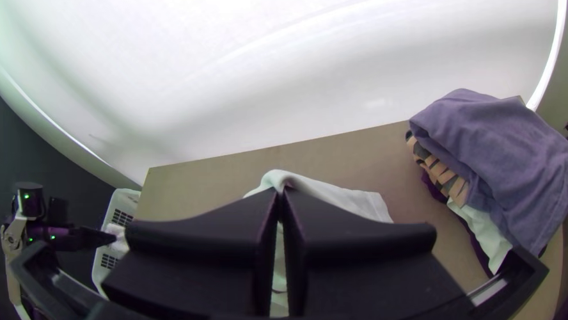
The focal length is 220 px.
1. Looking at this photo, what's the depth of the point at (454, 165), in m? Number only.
0.23
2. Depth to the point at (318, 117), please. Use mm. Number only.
508
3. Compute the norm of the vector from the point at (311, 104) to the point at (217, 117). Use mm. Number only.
241
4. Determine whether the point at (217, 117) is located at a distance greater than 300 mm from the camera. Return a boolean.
true
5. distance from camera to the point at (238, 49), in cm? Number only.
36
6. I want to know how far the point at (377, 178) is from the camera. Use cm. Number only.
37
